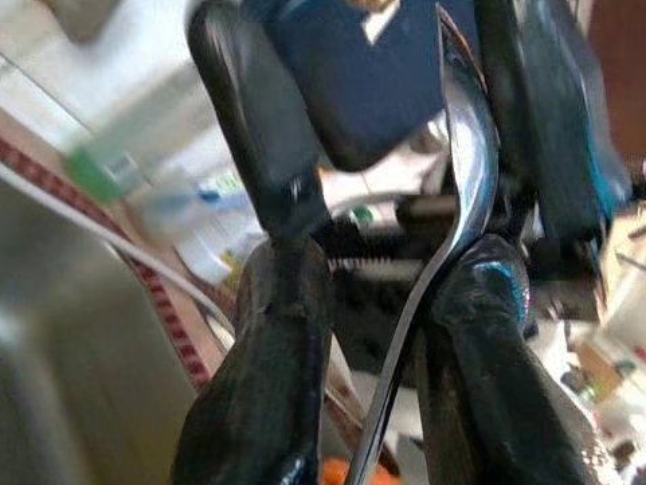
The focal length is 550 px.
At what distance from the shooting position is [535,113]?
0.356 ft

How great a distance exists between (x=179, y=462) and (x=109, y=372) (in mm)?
480

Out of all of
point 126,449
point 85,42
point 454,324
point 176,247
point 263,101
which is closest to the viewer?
point 454,324

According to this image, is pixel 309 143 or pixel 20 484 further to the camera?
pixel 20 484

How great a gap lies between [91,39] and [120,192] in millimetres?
159

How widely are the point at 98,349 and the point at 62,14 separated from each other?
0.288 meters

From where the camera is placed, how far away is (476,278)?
0.276 feet

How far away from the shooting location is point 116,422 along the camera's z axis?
18.71 inches

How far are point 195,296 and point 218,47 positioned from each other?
46.0cm

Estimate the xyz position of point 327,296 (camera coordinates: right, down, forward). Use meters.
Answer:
(0.001, 0.008, 0.085)

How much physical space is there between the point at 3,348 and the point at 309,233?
0.429 m

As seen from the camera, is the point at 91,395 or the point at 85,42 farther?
the point at 91,395

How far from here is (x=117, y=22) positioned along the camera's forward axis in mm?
483

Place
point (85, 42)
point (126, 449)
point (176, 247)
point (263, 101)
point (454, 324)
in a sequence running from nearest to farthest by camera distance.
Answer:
point (454, 324)
point (263, 101)
point (85, 42)
point (126, 449)
point (176, 247)

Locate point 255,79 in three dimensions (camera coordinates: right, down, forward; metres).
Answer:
(-0.019, -0.046, 0.154)

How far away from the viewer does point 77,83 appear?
0.500 metres

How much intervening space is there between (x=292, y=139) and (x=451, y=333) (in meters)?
0.107

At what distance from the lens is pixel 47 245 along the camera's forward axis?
1.567 feet

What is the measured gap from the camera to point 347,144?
61.5cm

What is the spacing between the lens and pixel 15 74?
1.508 feet

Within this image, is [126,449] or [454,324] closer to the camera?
[454,324]

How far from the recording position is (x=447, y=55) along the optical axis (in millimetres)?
97

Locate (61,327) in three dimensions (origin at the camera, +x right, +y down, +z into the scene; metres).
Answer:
(-0.248, 0.080, 0.510)
